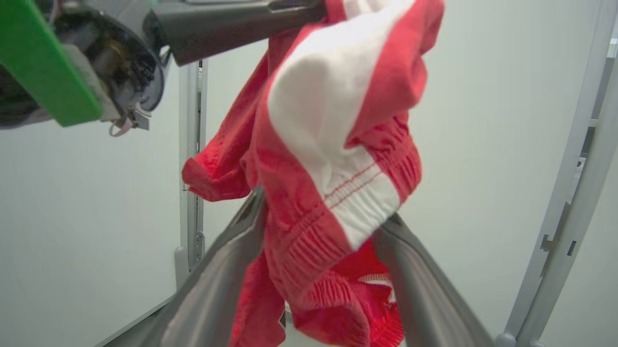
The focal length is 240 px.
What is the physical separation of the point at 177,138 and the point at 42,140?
0.310 metres

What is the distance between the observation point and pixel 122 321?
2.072 feet

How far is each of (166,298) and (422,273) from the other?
89.2cm

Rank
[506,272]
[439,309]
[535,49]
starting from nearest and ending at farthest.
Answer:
[439,309] < [535,49] < [506,272]

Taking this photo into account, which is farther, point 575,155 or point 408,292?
point 575,155

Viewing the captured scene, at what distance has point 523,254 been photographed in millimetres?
533

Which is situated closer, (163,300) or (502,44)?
(502,44)

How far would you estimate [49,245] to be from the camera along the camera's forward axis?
1.524 ft

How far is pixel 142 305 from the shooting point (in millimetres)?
681

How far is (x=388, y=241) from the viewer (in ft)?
0.277

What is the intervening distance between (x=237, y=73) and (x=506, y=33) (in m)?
0.683

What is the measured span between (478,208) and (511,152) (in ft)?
0.468

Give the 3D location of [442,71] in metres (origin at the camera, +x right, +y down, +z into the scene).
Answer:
(0.305, -0.281, 0.542)

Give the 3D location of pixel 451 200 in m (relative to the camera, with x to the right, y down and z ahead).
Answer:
(0.345, 0.019, 0.579)

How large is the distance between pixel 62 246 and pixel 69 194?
11.1 cm

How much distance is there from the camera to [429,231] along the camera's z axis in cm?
60.6

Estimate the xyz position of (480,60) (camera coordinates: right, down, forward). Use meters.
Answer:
(0.377, -0.293, 0.512)

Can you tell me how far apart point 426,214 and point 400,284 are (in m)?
0.595

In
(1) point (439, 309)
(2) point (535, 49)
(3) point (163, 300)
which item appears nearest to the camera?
(1) point (439, 309)

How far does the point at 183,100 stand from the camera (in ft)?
2.334

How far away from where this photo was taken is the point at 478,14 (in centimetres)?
49.8

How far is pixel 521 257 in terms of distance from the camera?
1.754 feet

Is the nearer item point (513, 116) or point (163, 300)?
point (513, 116)
